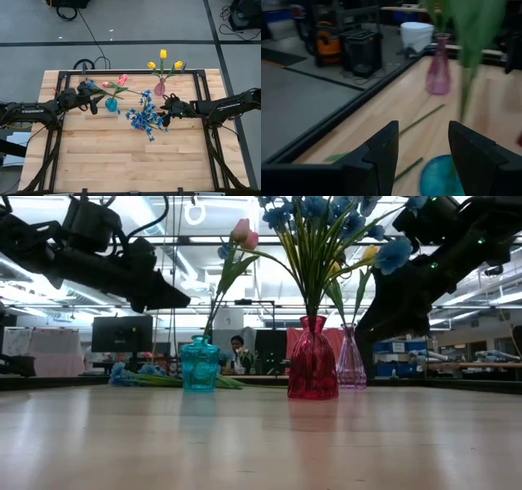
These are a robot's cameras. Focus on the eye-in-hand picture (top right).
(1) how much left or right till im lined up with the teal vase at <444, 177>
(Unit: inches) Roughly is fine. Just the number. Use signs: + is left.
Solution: -1
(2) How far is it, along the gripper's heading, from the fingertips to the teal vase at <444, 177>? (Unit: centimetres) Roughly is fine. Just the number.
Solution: 4
